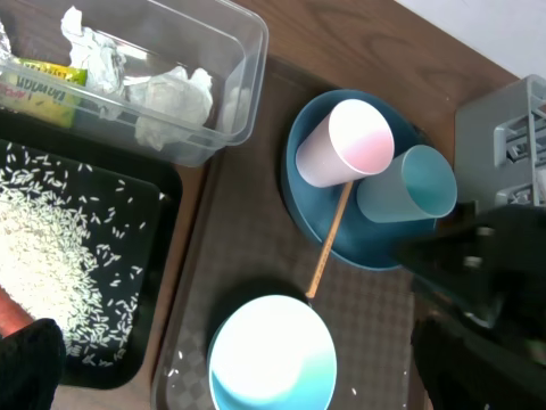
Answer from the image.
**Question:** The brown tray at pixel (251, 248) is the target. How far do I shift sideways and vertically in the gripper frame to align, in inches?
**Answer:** To line the gripper up with the brown tray at pixel (251, 248) in its own frame, it should move 0.7 inches to the right and 5.3 inches down.

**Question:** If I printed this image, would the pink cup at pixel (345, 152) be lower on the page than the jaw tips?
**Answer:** No.

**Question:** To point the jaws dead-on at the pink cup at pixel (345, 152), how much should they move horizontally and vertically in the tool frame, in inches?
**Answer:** In the end effector's frame, pointing the fingers straight at the pink cup at pixel (345, 152) calls for a shift of 4.1 inches to the right and 1.5 inches down.

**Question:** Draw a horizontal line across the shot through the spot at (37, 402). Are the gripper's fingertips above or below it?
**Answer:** The gripper's fingertips appear above the spot at (37, 402) in the shot.

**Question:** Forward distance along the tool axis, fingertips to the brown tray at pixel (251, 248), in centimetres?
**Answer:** The brown tray at pixel (251, 248) is 25.1 centimetres ahead.

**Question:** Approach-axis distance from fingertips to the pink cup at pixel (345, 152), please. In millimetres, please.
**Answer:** About 268 millimetres.

